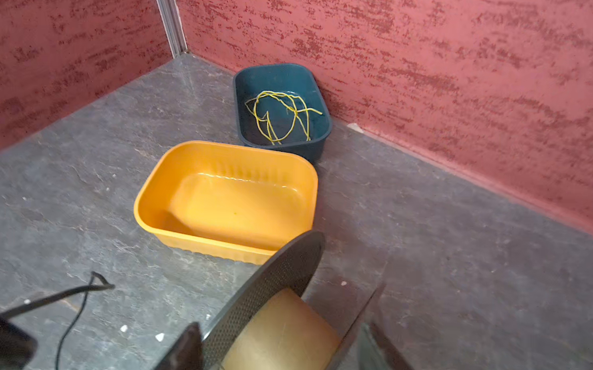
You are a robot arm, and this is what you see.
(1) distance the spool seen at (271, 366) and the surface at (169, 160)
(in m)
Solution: About 0.348 m.
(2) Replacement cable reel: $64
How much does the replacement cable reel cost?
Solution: The replacement cable reel costs $64.
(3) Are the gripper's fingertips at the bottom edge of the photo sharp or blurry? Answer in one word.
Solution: Blurry
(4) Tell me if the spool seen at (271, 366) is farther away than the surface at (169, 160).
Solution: No.
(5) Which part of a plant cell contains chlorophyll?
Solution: Chlorophyll is found in the chloroplasts of a plant cell.
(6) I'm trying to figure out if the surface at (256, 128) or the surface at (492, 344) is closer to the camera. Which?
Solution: The surface at (492, 344).
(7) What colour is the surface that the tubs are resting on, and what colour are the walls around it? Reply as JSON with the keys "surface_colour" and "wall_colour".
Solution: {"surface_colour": "grey", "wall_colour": "red"}
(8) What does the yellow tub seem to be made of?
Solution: The yellow tub seems to be made of plastic.
